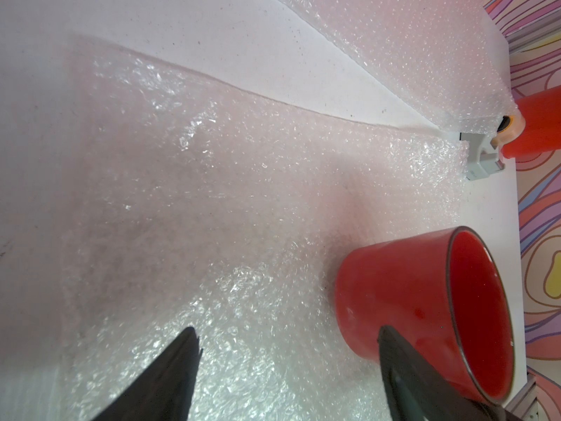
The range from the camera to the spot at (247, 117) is 16.4 cm.
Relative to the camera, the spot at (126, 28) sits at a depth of 12.9 cm.
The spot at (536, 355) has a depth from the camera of 49.3 cm.
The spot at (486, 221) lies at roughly 39.3 cm from the camera.
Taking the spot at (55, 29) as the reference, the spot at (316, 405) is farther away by 7.2 cm.
